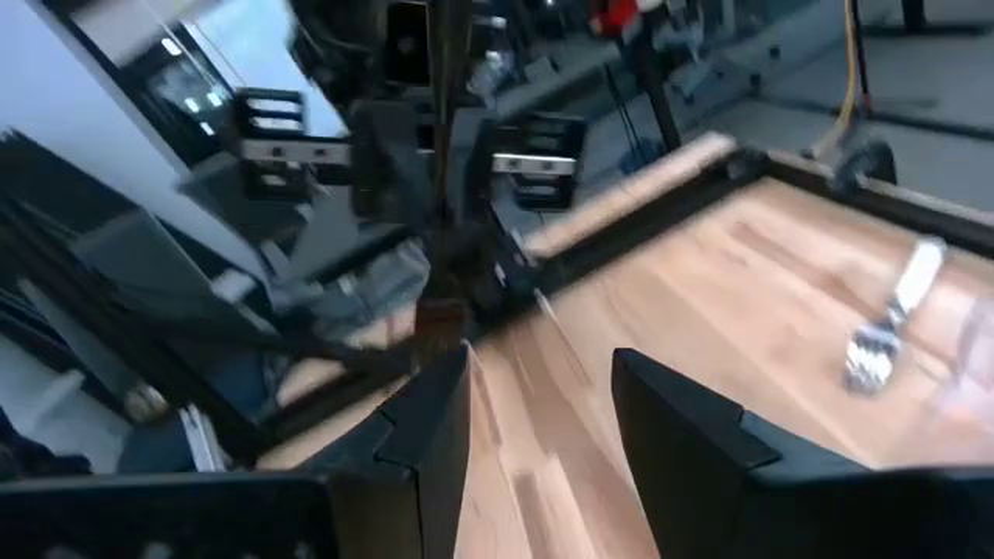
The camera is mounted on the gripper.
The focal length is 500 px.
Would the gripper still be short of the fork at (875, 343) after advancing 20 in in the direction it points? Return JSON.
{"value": false}
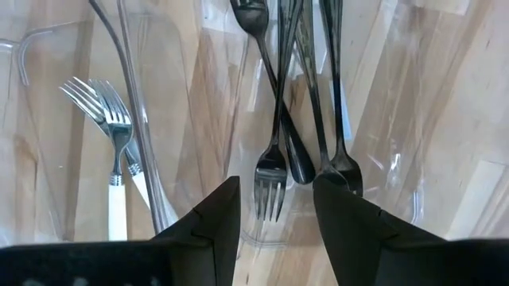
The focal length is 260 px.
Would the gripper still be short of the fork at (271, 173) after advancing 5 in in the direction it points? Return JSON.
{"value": false}
